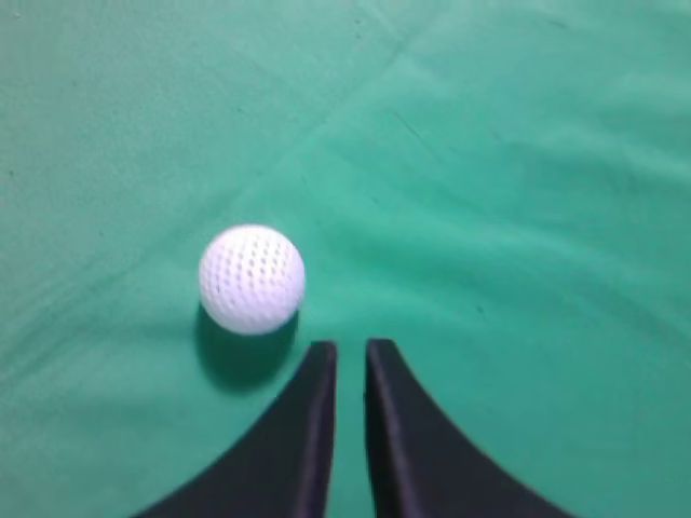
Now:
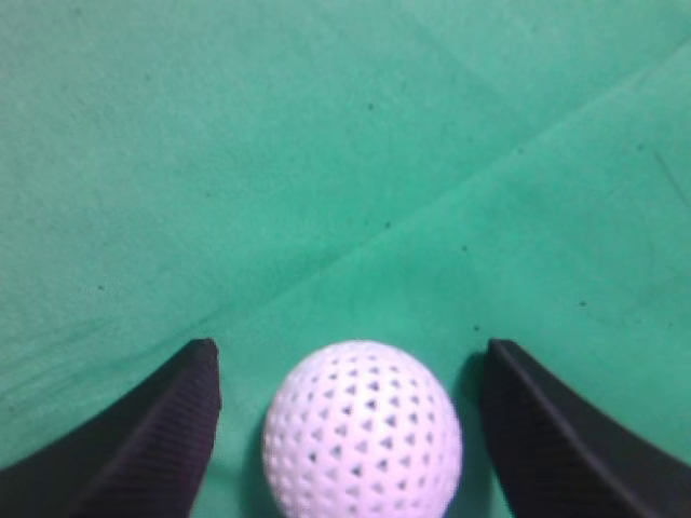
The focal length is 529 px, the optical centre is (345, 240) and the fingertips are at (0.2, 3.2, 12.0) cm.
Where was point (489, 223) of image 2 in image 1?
[315, 164]
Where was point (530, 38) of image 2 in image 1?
[316, 62]
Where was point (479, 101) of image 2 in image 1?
[297, 99]
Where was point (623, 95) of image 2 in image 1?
[371, 85]
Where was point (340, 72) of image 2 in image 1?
[219, 95]
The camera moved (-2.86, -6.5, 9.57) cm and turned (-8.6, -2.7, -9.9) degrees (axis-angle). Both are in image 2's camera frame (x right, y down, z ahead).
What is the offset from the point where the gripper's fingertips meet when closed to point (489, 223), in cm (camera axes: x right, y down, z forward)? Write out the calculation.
Same point in image 1: (315, 164)
Lens distortion: small
Without the rotation = (315, 164) rotated by (8.6, 2.7, 9.9) degrees = (360, 79)
Disparity in y = 79 - 223 = -144 px
Pixels from centre = 79 - 240 = -161 px
Depth = (focal length * move down - pixels from centre * move ahead) / disparity = (529 * (-6.5) - (-161) * 9.57) / (-144) = (-3438.5 - (-1540.77)) / (-144) = -1897.73 / (-144) = 13.2 cm
Right of the camera = (x - centre x) * depth / focal length = (489 - 345) * 13.2 / 529 = 3.6 cm
Down from the camera = (y - centre y) * depth / focal length = (223 - 240) * 13.2 / 529 = -0.4 cm
From the fingertips = (right, down, depth) - fingertips = (3.6, -0.4, 13.2) - (0.2, 3.2, 12.0) = (3.4, -3.6, 1.2) cm
Between the fingers? no
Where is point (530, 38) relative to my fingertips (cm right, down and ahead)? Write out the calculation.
Same point in image 1: (316, 62)
Lens distortion: small
Without the rotation = (316, 62) rotated by (8.6, 2.7, 9.9) degrees = (380, -32)
Disparity in x = 380 - 530 = -150 px
Pixels from centre = 380 - 345 = 35 px
Depth = (focal length * move right - pixels from centre * move ahead) / disparity = (529 * (-2.86) - 35 * 9.57) / (-150) = (-1512.94 - 334.95) / (-150) = -1847.89 / (-150) = 12.3 cm
Right of the camera = (x - centre x) * depth / focal length = (530 - 345) * 12.3 / 529 = 4.3 cm
Down from the camera = (y - centre y) * depth / focal length = (38 - 240) * 12.3 / 529 = -4.7 cm
From the fingertips = (right, down, depth) - fingertips = (4.3, -4.7, 12.3) - (0.2, 3.2, 12.0) = (4.1, -7.9, 0.3) cm
Between the fingers? no
